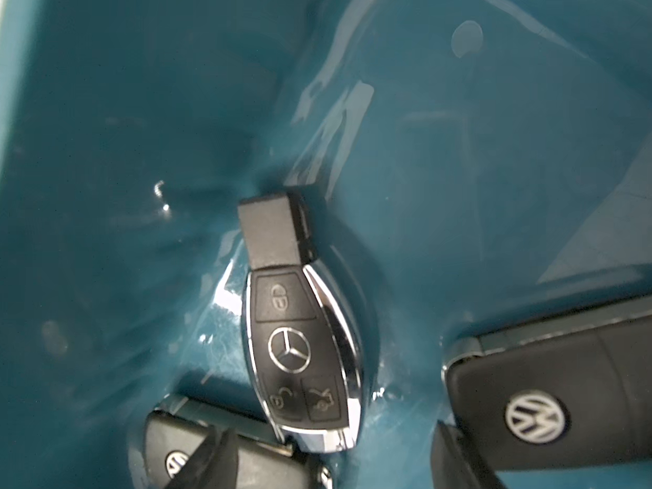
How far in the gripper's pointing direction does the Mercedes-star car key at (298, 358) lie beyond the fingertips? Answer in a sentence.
Along where the gripper points, the separation between its tips and the Mercedes-star car key at (298, 358) is 1.5 cm.
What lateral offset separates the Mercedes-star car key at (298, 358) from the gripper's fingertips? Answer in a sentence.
The left/right gap between the gripper fingers and the Mercedes-star car key at (298, 358) measures 1.0 cm left.
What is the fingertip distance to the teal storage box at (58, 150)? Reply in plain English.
Straight-line range from the fingertips to the teal storage box at (58, 150): 8.7 cm.
